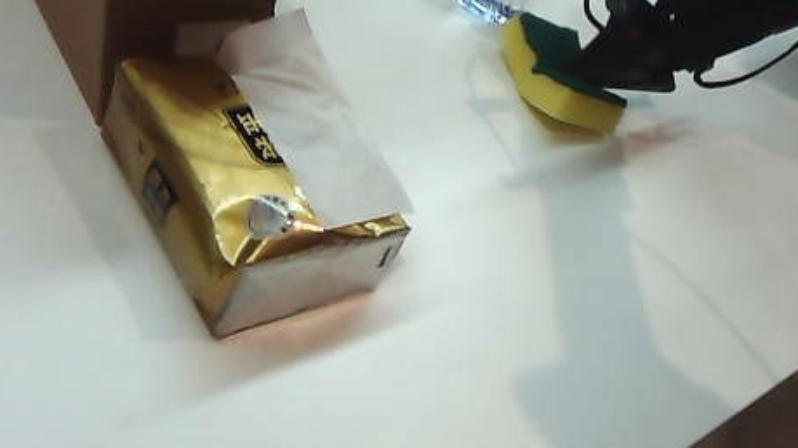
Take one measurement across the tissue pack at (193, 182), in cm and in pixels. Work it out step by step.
True span ≈ 14.9 cm
Edges: (107, 111), (337, 300)
Span in the image = √((337 − 107)² + (300 − 111)²) = 298 px
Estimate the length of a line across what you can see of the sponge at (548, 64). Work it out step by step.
True span ≈ 10.6 cm
Edges: (514, 18), (596, 130)
Span in the image = √((596 − 514)² + (130 − 18)²) = 139 px
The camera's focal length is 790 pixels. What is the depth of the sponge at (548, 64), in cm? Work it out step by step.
Depth = focal length × true span ÷ span in the image = 790 × 10.6 ÷ 139 = 60.2 cm
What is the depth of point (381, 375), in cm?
40.7
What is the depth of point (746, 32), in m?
0.538
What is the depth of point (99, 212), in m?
0.397
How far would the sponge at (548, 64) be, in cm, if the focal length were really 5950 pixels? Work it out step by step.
Depth = focal length × true span ÷ span in the image = 5950 × 10.6 ÷ 139 = 453.7 cm
